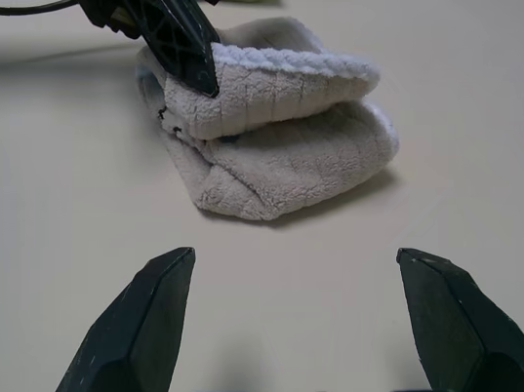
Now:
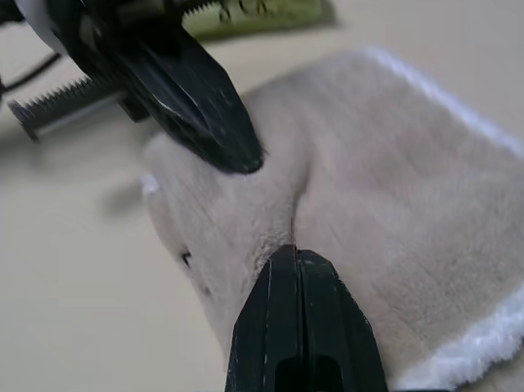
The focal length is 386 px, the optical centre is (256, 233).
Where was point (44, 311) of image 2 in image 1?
[55, 139]
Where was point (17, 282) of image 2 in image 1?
[32, 123]
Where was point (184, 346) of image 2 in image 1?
[151, 163]
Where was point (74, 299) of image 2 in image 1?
[76, 135]
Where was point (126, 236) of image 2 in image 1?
[111, 106]
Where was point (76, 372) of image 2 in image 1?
[81, 170]
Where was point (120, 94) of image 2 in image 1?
[116, 7]
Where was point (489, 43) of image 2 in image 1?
[378, 28]
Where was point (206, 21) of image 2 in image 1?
out of view
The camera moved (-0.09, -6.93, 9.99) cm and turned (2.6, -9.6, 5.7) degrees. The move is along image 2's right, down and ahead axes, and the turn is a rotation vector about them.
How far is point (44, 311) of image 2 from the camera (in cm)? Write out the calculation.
In image 1: (55, 139)
Lens distortion: small
Corrected for the turn = (55, 139) rotated by (-2.6, 9.6, -5.7) degrees = (126, 179)
Shift in y = 179 - 311 = -132 px
Pixels from centre = 179 - 233 = -54 px
Depth = (focal length * move down - pixels from centre * move ahead) / shift = (386 * (-6.93) - (-54) * 9.99) / (-132) = (-2674.98 - (-539.46)) / (-132) = -2135.52 / (-132) = 16.2 cm
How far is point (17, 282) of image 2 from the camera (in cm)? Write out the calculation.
In image 1: (32, 123)
Lens distortion: small
Corrected for the turn = (32, 123) rotated by (-2.6, 9.6, -5.7) degrees = (105, 167)
Shift in y = 167 - 282 = -115 px
Pixels from centre = 167 - 233 = -66 px
Depth = (focal length * move down - pixels from centre * move ahead) / shift = (386 * (-6.93) - (-66) * 9.99) / (-115) = (-2674.98 - (-659.34)) / (-115) = -2015.64 / (-115) = 17.5 cm
